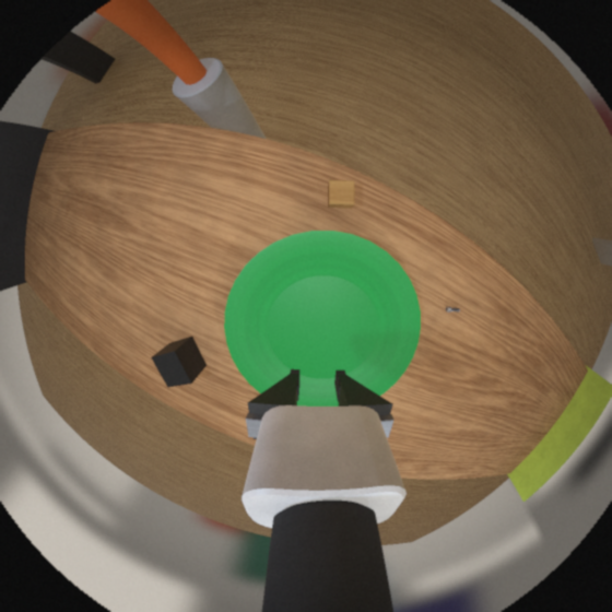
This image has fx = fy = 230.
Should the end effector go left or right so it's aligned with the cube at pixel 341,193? right
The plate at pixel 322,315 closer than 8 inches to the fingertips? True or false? True
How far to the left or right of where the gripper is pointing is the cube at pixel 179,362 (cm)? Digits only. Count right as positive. -18.9
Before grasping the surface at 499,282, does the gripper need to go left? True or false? False
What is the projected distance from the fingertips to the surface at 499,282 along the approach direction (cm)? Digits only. 11.8
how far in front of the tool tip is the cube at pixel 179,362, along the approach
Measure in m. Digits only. 0.086
